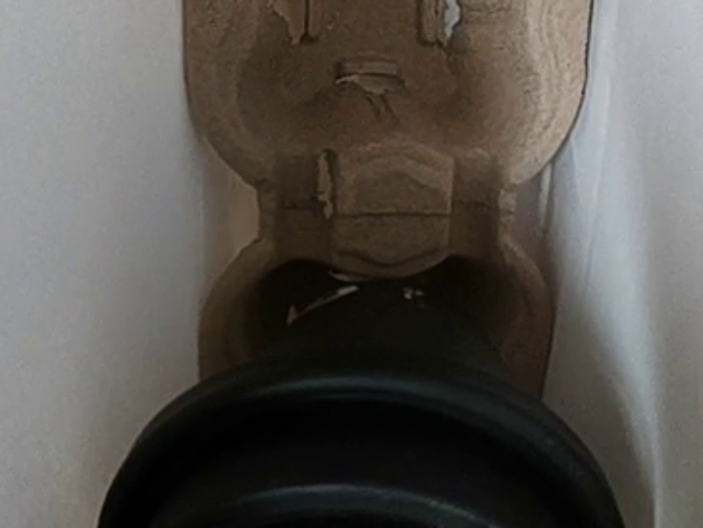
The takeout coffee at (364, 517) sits 2.9 inches from the camera.
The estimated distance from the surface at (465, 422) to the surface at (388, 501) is 0.7 inches.
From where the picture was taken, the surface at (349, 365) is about 3.4 inches away.
